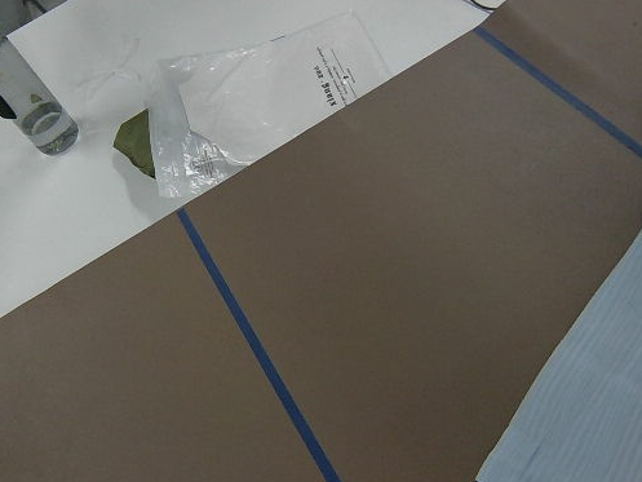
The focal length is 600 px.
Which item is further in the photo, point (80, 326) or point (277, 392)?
point (80, 326)

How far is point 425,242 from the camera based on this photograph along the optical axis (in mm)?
576

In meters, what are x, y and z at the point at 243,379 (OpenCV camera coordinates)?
(-0.070, 0.126, 0.541)

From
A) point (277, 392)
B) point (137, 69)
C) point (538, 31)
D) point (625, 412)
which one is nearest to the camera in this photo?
point (625, 412)

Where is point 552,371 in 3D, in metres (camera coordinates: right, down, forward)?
(0.186, 0.105, 0.490)

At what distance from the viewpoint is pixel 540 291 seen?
52.7 cm

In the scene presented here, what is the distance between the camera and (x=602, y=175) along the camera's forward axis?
0.574m

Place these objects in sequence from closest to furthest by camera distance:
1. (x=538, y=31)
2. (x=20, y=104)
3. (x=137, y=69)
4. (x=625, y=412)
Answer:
1. (x=625, y=412)
2. (x=538, y=31)
3. (x=20, y=104)
4. (x=137, y=69)

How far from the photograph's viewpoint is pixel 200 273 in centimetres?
61.0

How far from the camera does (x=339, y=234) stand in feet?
1.969

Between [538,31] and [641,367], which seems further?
[538,31]

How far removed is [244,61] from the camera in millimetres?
909

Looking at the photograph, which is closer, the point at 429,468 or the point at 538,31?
the point at 429,468

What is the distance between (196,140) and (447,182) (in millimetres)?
357

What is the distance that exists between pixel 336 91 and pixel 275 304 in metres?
0.383

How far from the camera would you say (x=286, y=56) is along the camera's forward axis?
0.902m

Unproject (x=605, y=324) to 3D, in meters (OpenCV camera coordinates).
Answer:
(0.232, 0.069, 0.501)

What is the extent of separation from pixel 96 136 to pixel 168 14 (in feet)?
0.884

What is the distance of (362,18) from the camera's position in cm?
91.5

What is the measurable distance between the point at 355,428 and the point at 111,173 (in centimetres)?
55.2

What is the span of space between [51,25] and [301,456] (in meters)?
0.956

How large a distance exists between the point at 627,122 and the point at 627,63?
0.079 m

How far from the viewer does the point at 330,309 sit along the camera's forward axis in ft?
1.837
